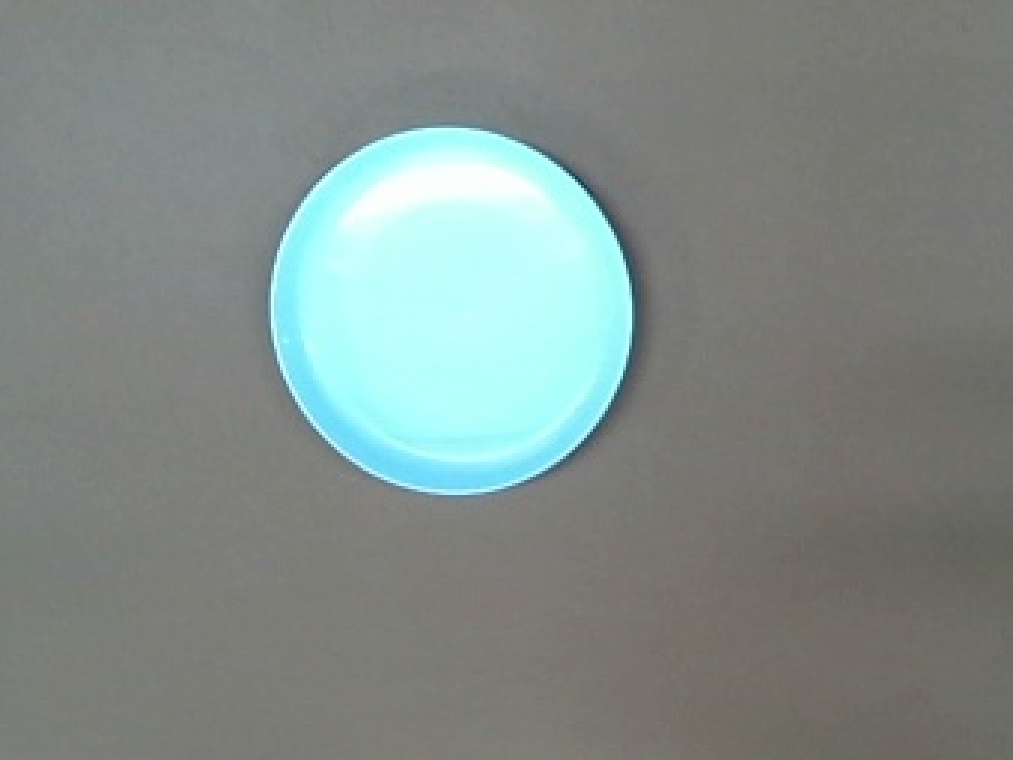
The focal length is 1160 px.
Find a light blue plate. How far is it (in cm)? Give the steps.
Pixel: (454, 311)
Edge pixels: (451, 129), (451, 493)
Span in the image = 493 - 129 = 364 px
Actual span ≈ 18.5 cm
Distance = focal length · actual span / span in the image = 1160 · 18.5 / 364 = 59.0 cm
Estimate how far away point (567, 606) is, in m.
0.626
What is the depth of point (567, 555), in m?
0.622
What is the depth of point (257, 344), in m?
0.612
